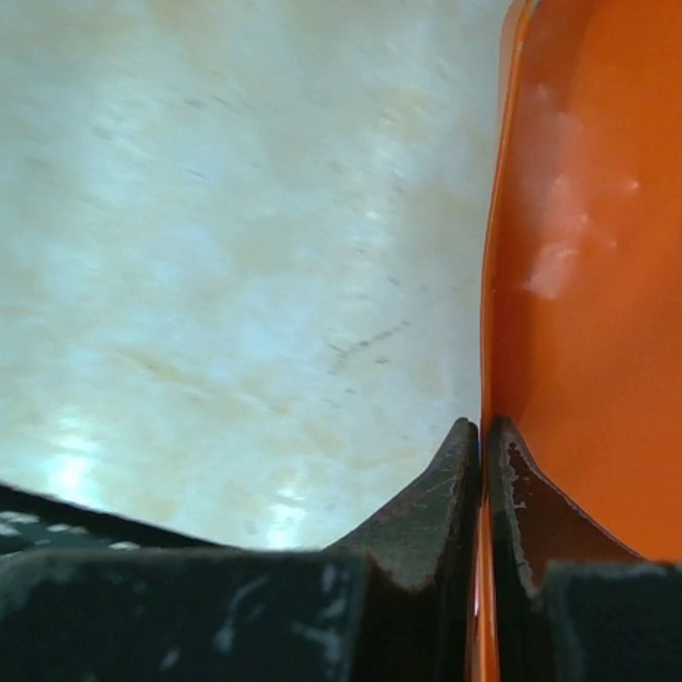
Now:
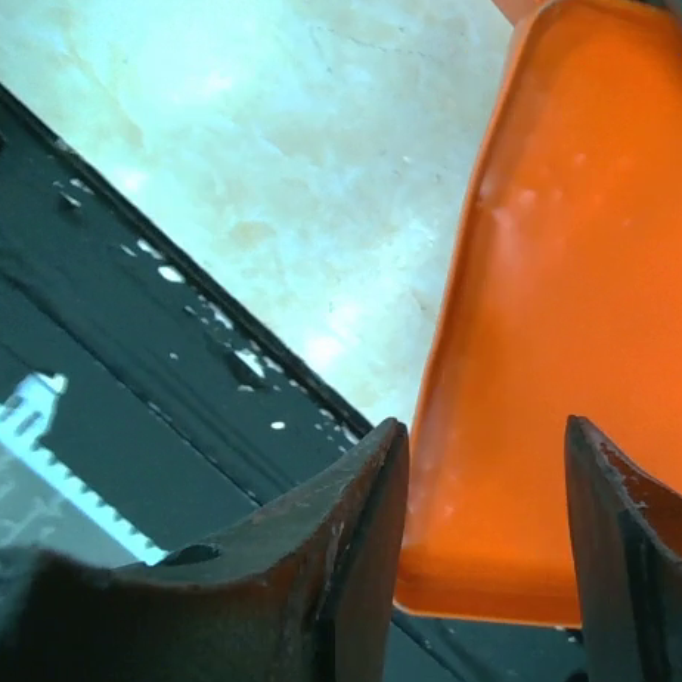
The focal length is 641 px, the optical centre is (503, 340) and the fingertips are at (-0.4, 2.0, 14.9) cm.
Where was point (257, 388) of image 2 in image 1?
[21, 551]
